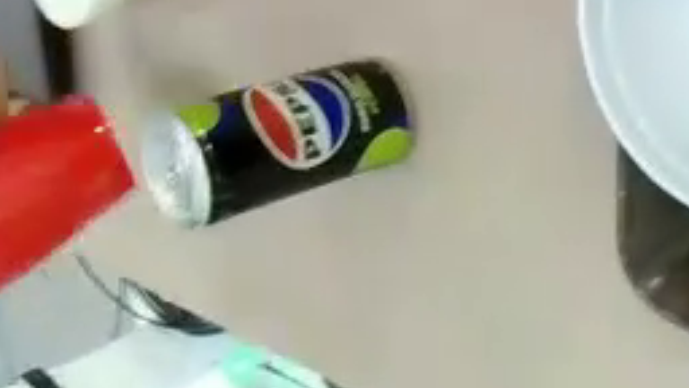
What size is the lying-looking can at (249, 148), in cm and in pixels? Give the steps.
True size ~ 12.2 cm
Edges: (144, 183), (402, 98)
Size in pixels = sqrt((402 - 144)**2 + (183 - 98)**2) = 272 px
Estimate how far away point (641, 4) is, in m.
0.29
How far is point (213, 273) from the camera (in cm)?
63.9
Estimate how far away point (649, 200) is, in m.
0.34
